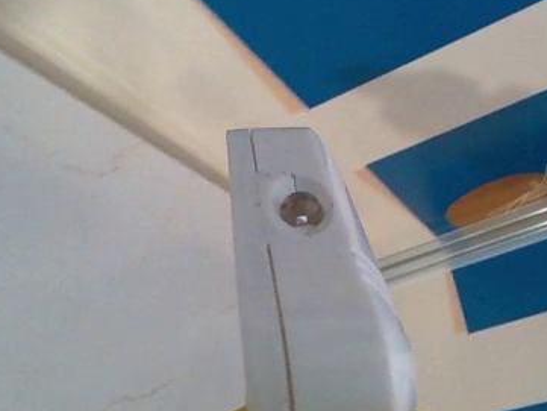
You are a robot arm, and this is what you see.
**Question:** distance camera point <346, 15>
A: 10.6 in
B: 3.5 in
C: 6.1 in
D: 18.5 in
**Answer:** D

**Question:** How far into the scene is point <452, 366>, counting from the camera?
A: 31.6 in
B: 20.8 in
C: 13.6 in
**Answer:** A

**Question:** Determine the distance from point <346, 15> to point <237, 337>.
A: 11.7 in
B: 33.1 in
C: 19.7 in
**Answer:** A

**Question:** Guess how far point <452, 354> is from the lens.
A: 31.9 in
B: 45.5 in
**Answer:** A

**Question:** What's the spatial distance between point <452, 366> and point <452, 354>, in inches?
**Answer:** 0.7 in

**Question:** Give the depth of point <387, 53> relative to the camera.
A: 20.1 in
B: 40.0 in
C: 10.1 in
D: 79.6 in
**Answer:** A

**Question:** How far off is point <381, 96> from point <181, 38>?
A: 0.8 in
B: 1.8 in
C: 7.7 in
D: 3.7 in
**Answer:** C

